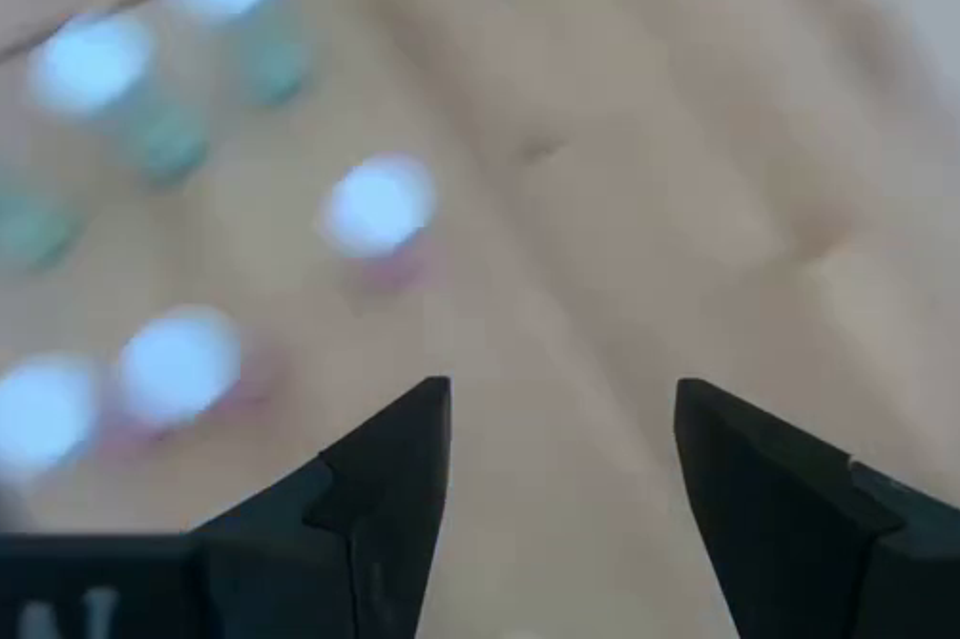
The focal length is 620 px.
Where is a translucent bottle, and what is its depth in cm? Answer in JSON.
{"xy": [98, 84], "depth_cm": 17.3}
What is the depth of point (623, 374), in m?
0.287
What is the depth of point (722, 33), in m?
0.326
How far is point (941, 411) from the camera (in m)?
0.303
